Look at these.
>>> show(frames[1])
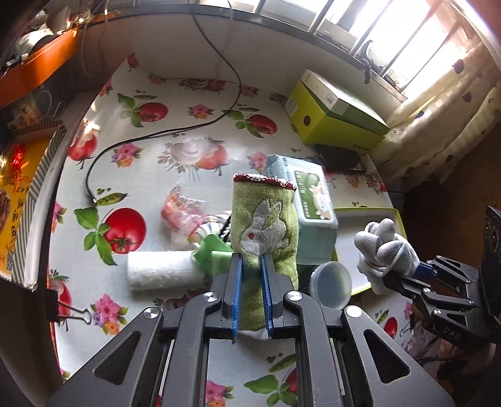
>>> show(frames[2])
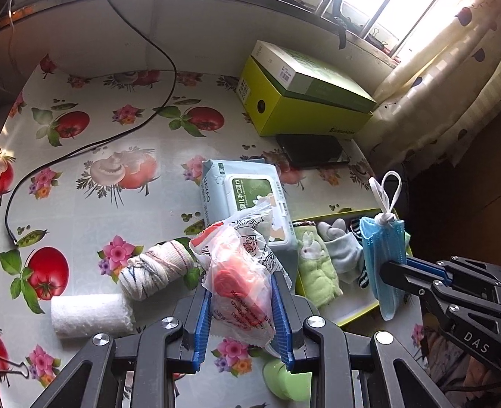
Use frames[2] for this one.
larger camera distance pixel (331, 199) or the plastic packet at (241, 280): pixel (331, 199)
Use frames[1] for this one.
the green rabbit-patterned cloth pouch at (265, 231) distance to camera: 11.9 centimetres
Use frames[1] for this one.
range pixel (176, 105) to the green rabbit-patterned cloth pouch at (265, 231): 38.0 centimetres
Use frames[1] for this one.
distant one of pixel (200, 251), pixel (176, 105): pixel (176, 105)
